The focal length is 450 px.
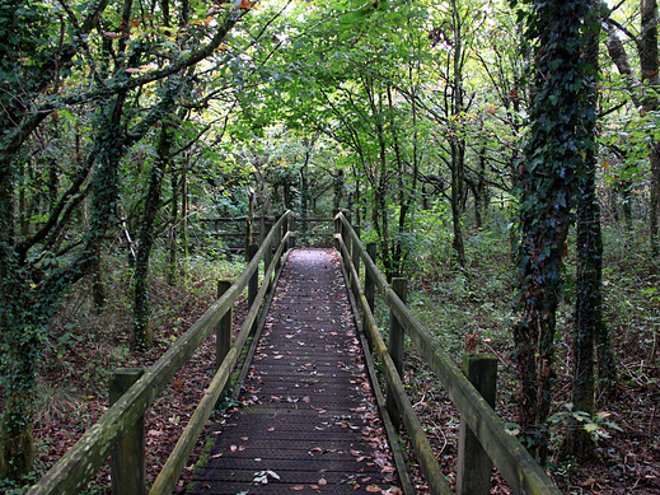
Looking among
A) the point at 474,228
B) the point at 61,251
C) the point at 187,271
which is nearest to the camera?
the point at 61,251

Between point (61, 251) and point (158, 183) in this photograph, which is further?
point (158, 183)

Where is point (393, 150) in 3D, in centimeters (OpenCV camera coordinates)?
(156, -238, 1134)

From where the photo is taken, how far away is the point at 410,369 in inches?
284

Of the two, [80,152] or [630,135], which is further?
[80,152]

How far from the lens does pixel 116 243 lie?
8.40m

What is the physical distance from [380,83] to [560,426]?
765cm

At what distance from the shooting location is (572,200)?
294 centimetres

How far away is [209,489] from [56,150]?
17.4 feet

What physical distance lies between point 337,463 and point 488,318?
6246 mm

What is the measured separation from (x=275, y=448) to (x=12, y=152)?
11.2 ft

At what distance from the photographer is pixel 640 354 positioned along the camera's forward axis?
277 inches

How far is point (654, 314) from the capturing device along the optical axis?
24.7 ft

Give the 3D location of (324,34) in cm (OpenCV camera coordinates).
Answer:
(-7, -276, 594)

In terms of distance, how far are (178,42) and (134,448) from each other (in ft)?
15.4

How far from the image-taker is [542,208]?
3.00 metres

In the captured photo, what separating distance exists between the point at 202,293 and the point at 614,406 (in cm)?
747

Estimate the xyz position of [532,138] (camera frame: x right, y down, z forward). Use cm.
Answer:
(135, -73, 312)

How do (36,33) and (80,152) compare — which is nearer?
(36,33)

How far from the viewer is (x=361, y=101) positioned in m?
10.6

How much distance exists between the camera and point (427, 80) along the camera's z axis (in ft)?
37.9

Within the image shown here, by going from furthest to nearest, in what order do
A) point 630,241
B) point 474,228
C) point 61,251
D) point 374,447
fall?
point 474,228
point 630,241
point 61,251
point 374,447

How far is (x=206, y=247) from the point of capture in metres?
12.3
